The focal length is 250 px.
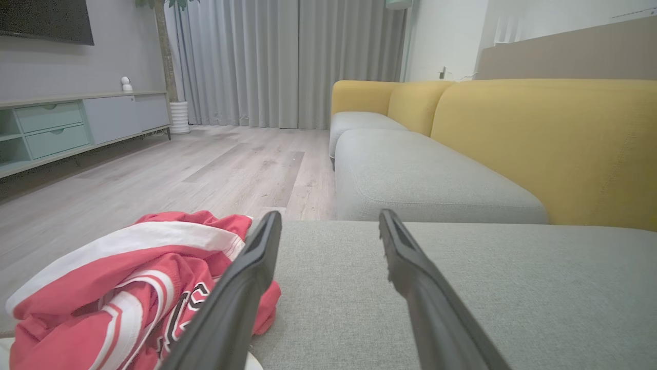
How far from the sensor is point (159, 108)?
2444 mm

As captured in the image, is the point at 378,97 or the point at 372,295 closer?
the point at 372,295

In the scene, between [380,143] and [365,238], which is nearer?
[365,238]

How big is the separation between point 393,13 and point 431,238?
3.790m

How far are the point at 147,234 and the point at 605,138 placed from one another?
37.81 inches

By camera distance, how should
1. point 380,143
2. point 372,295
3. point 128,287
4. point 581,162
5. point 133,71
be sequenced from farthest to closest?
point 133,71 → point 380,143 → point 581,162 → point 372,295 → point 128,287

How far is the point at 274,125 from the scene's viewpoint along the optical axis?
373.0 centimetres

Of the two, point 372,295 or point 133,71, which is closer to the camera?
point 372,295

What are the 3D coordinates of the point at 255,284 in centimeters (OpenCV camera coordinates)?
(-2.2, 2.7, 7.7)

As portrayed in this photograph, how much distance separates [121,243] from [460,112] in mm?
1450

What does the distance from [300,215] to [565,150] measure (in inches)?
40.34

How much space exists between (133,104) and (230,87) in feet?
5.376

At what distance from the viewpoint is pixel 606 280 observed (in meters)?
0.325

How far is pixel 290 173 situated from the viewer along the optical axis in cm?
184.9

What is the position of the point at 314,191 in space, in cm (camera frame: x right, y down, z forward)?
(-8.6, -2.8, 155.4)

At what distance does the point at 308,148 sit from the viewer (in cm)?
261.6

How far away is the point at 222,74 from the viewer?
3.455 m

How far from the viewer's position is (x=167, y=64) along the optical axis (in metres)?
2.782

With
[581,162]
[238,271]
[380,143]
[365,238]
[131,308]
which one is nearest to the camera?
[238,271]

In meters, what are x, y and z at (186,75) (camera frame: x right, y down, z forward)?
(-1.986, -1.686, 3.441)

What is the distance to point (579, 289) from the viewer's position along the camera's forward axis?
1.006ft

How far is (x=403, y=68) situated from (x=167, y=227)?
3.715m

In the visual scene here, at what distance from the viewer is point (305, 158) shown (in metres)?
2.238
